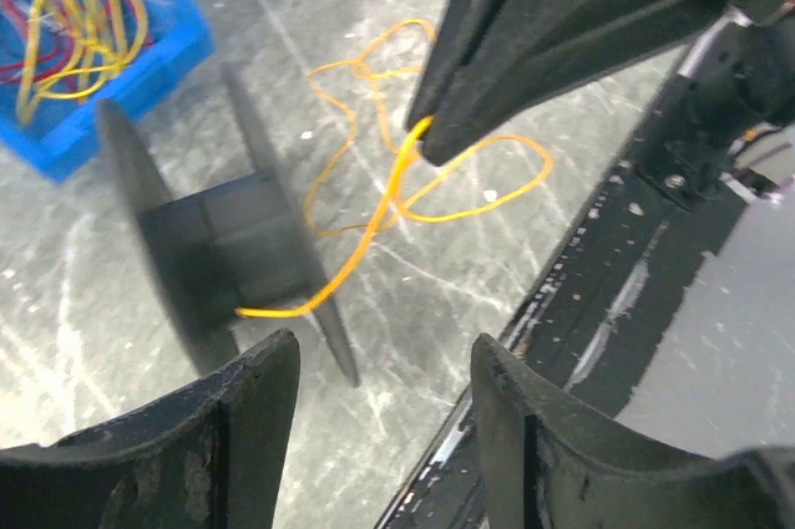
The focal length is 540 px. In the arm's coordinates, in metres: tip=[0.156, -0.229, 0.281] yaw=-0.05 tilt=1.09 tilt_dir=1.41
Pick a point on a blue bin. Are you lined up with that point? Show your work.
Blue bin: at (56, 143)
Where the gripper would land if lowered vertically: (327, 361)
Error right in the picture ≈ -0.183 m
Error up in the picture ≈ 0.135 m
Picture right, in the arm's axes = (cos(yaw), sin(yaw)) = (cos(-0.05), sin(-0.05)) = (0.999, -0.050)
Picture up, in the arm's axes = (-sin(yaw), cos(yaw)) = (0.050, 0.999)
Move = error right * picture right + error up * picture up = -0.183 * (0.999, -0.050) + 0.135 * (0.050, 0.999) = (-0.176, 0.144) m
Target = tip + move = (0.156, -0.229) + (-0.176, 0.144) = (-0.020, -0.085) m
Distance to move = sqrt((-0.176)^2 + 0.144^2) = 0.227 m
Lined up (within 0.02 m)? 0.227 >= 0.02, so no
